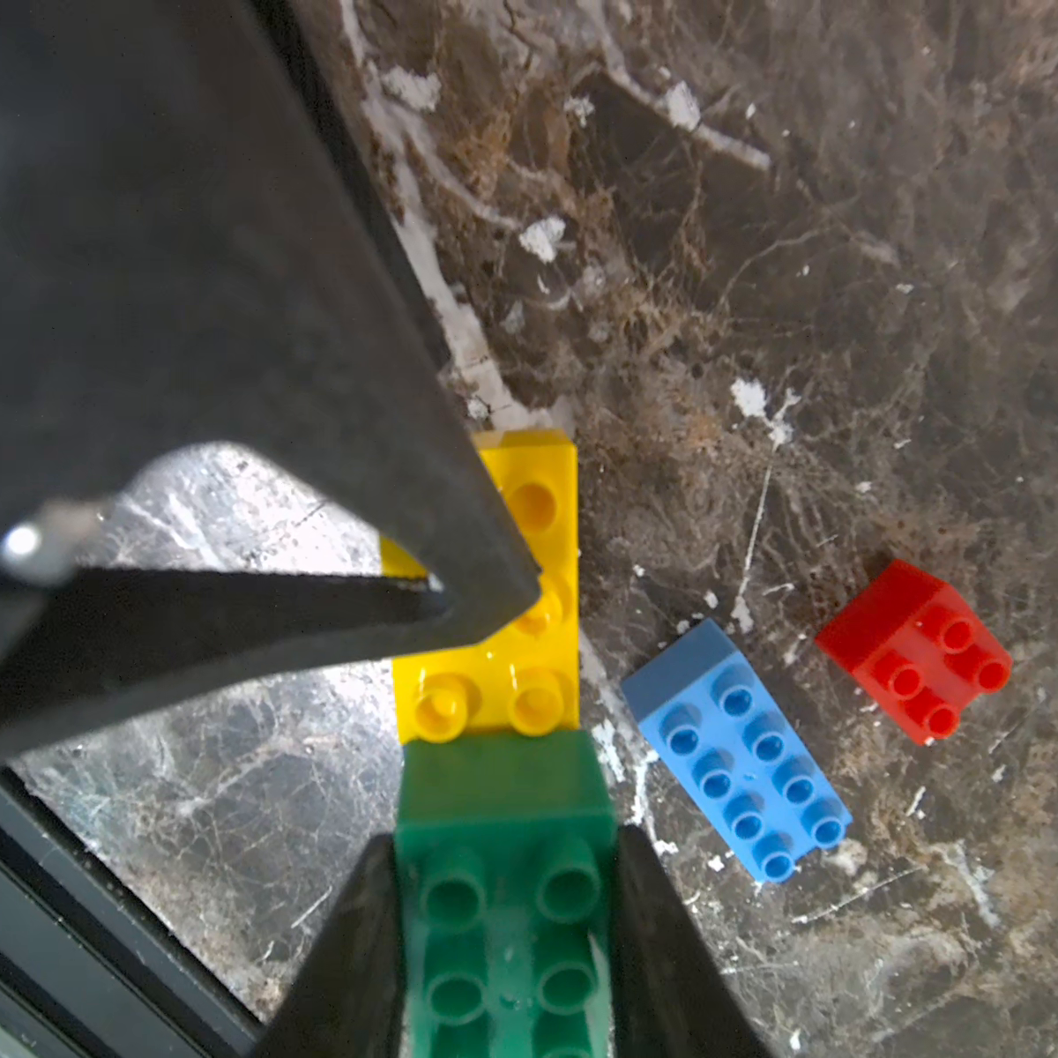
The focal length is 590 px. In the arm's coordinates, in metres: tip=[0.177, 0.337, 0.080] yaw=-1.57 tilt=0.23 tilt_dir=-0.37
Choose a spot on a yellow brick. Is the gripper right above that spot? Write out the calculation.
Yellow brick: at (489, 698)
Spot straight below the gripper: (511, 865)
Offset right in the image ≈ -0.003 m
Offset up in the image ≈ 0.023 m
Image right, in the arm's axes = (cos(yaw), sin(yaw)) = (cos(-1.57), sin(-1.57)) = (0.001, -1.000)
Image up, in the arm's axes = (-sin(yaw), cos(yaw)) = (1.000, 0.001)
Move = offset right * image right + offset up * image up = -0.003 * (0.001, -1.000) + 0.023 * (1.000, 0.001) = (0.023, 0.003) m
Target = tip + move = (0.177, 0.337) + (0.023, 0.003) = (0.200, 0.340) m
Length of the move = sqrt(0.023^2 + 0.003^2) = 0.023 m
Lined up (within 0.02 m)? 0.023 >= 0.02, so no
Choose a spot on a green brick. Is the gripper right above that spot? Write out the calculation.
Green brick: at (502, 795)
Spot straight below the gripper: (511, 865)
Offset right in the image ≈ -0.001 m
Offset up in the image ≈ 0.015 m
Image right, in the arm's axes = (cos(yaw), sin(yaw)) = (cos(-1.57), sin(-1.57)) = (0.001, -1.000)
Image up, in the arm's axes = (-sin(yaw), cos(yaw)) = (1.000, 0.001)
Move = offset right * image right + offset up * image up = -0.001 * (0.001, -1.000) + 0.015 * (1.000, 0.001) = (0.015, 0.001) m
Target = tip + move = (0.177, 0.337) + (0.015, 0.001) = (0.192, 0.338) m
Length of the move = sqrt(0.015^2 + 0.001^2) = 0.015 m
Lined up (within 0.02 m)? 0.015 < 0.02, so yes
